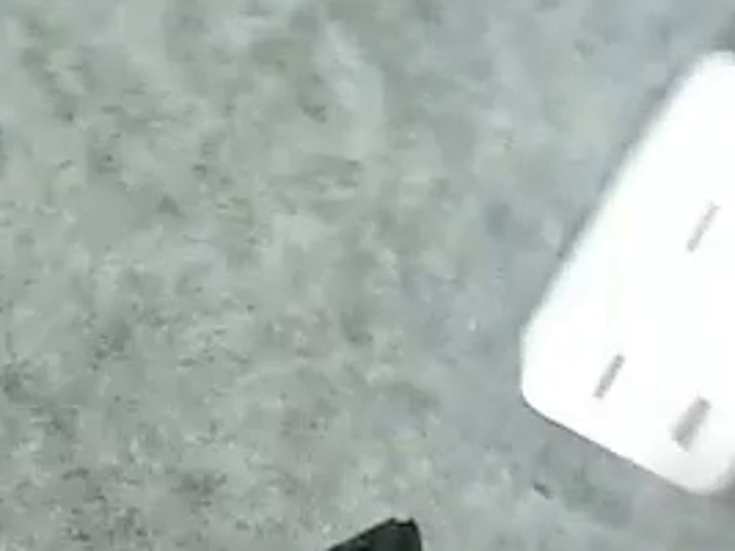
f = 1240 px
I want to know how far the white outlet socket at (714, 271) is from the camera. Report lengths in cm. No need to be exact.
Around 15 cm.
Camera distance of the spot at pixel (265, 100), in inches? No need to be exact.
The depth is 7 in.
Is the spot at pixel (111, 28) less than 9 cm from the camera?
no
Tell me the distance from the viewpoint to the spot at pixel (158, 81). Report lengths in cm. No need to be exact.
Approximately 17 cm.
